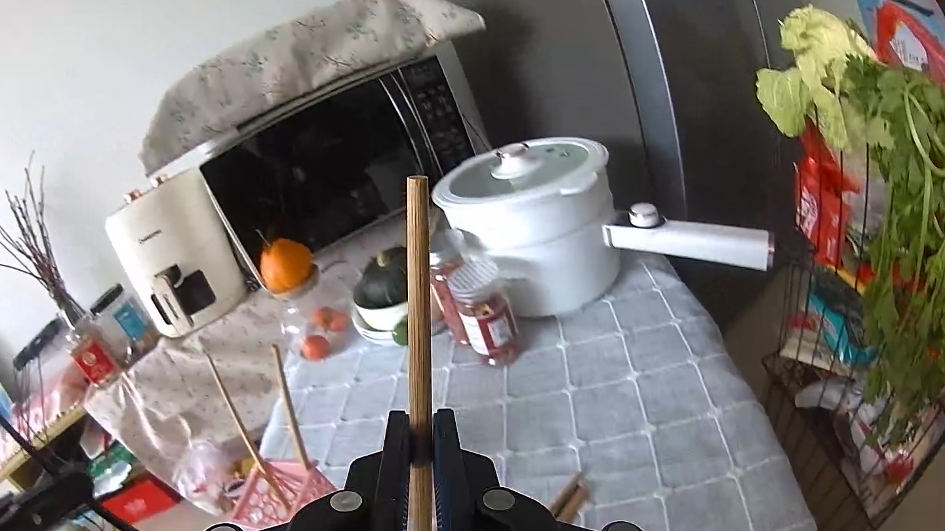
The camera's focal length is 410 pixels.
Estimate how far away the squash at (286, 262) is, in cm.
58.8
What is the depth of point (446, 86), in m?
0.614
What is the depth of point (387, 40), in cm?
52.7
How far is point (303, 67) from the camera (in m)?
0.517
